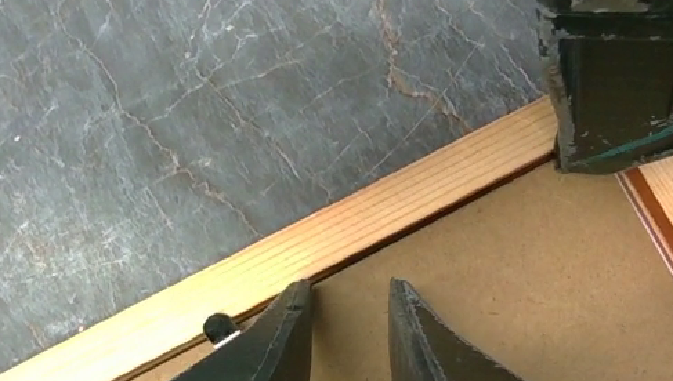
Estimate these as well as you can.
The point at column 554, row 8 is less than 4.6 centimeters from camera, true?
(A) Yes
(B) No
B
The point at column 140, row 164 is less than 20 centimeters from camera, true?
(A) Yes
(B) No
A
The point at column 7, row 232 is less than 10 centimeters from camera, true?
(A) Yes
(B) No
B
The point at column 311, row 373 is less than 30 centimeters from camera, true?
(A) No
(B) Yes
B
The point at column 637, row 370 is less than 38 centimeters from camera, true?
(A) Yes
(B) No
A
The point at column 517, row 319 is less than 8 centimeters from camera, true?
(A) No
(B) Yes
A
